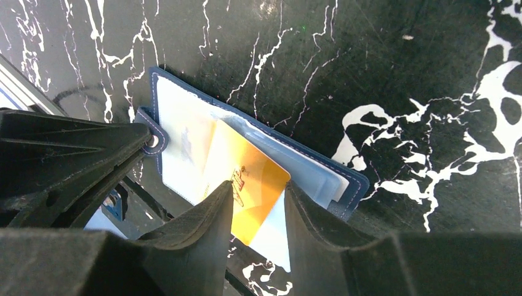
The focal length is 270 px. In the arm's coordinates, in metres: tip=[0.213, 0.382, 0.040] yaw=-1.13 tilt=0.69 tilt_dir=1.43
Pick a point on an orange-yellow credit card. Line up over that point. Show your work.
Orange-yellow credit card: pixel (238, 163)
Going straight down, the gripper lands at: (260, 171)
Gap right in the picture ≈ -0.017 m
Gap up in the picture ≈ -0.001 m
Picture right, in the arm's axes = (cos(yaw), sin(yaw)) = (cos(-1.13), sin(-1.13)) = (0.427, -0.904)
Picture up, in the arm's axes = (-sin(yaw), cos(yaw)) = (0.904, 0.427)
Move = gap right * picture right + gap up * picture up = -0.017 * (0.427, -0.904) + (-0.001) * (0.904, 0.427) = (-0.008, 0.015) m
Goal = tip + move = (0.213, 0.382) + (-0.008, 0.015) = (0.205, 0.397) m
Length of the move = sqrt((-0.008)^2 + 0.015^2) = 0.017 m
Lined up before moving (within 0.02 m)? 0.017 < 0.02, so yes
